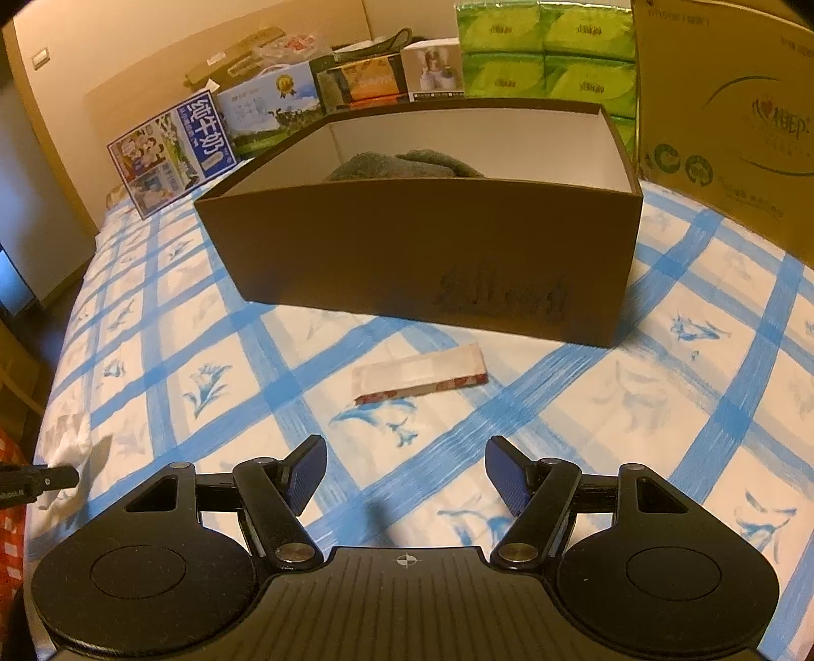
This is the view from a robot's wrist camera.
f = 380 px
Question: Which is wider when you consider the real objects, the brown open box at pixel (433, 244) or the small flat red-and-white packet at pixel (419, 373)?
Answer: The brown open box

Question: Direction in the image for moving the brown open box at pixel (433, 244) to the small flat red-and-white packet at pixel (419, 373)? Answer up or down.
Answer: Down

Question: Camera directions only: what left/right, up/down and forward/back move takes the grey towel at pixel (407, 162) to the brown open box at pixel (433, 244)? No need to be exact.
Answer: Right 1 inch / down 4 inches / back 3 inches

